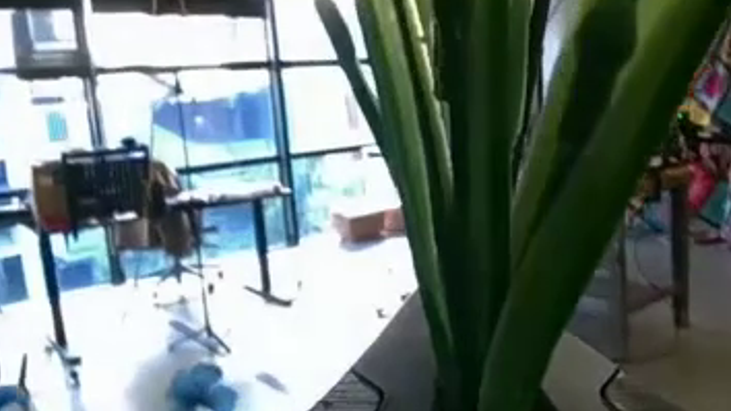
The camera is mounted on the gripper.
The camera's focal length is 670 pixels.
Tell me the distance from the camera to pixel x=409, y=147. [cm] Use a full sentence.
By my estimate, pixel x=409, y=147 is 8.3 centimetres from the camera.
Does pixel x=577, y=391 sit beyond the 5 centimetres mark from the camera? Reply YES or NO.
YES
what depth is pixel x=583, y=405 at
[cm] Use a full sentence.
From the lens, pixel x=583, y=405 is about 6.6 centimetres away.
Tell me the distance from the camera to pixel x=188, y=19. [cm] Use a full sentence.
From where the picture was taken, pixel x=188, y=19 is about 464.3 centimetres away.
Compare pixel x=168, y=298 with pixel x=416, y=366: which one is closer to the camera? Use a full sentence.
Between pixel x=168, y=298 and pixel x=416, y=366, the one more in the foreground is pixel x=416, y=366.
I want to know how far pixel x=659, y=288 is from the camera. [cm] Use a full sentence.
The photo places pixel x=659, y=288 at a depth of 383.9 centimetres.
